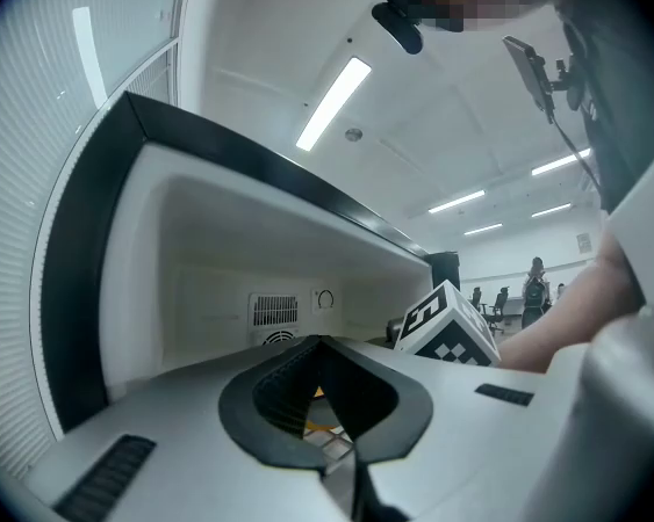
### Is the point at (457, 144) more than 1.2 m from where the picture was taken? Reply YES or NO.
YES

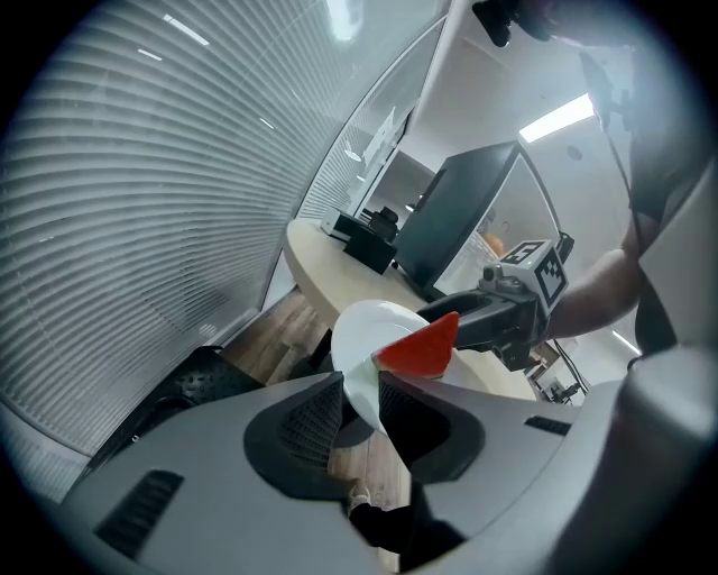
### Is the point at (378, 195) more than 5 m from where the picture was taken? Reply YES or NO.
NO

